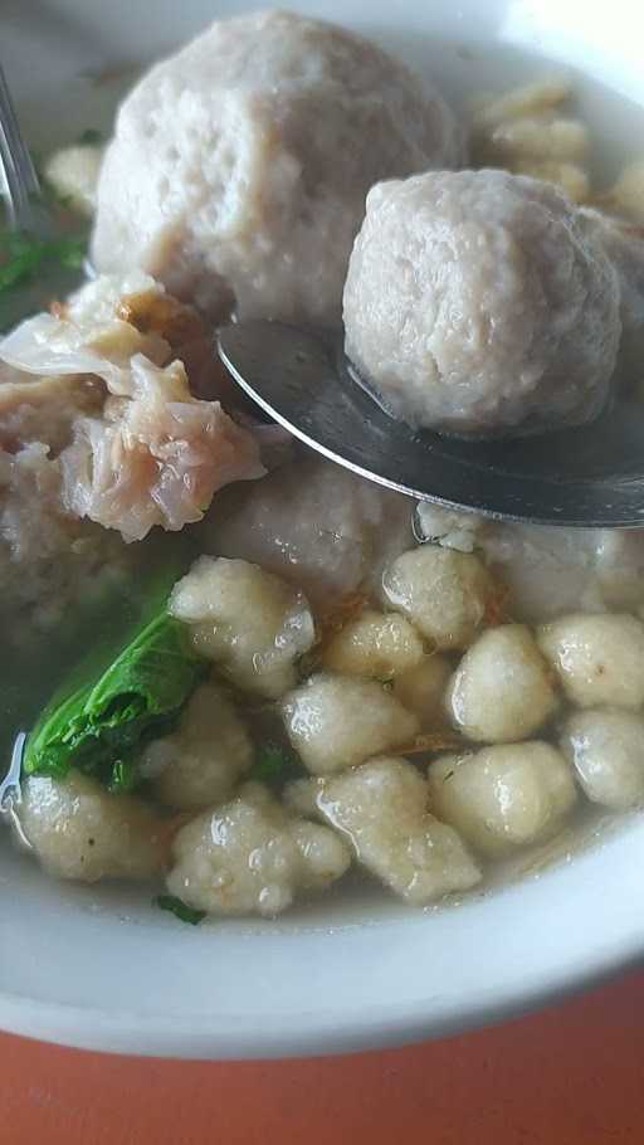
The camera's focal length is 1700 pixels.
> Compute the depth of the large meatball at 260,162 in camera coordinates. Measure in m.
0.271
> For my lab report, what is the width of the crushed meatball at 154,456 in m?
0.028
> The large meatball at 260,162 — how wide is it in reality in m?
0.061
